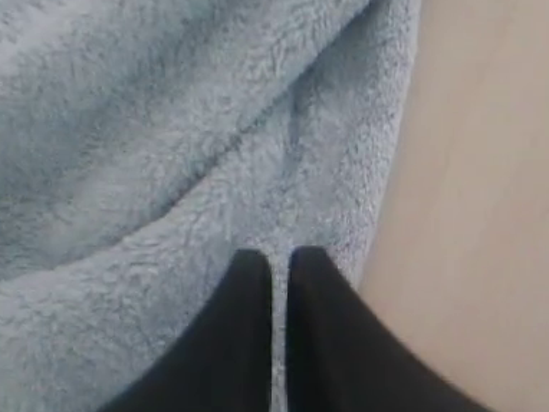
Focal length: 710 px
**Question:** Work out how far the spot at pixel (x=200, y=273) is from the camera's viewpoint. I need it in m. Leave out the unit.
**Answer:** 0.206

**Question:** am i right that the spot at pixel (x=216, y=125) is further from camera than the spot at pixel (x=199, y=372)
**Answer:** Yes

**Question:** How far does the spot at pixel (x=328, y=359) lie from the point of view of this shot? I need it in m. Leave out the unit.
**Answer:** 0.082

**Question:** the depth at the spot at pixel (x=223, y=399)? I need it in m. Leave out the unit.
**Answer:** 0.073

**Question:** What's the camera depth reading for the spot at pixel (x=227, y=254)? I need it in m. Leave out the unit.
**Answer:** 0.206

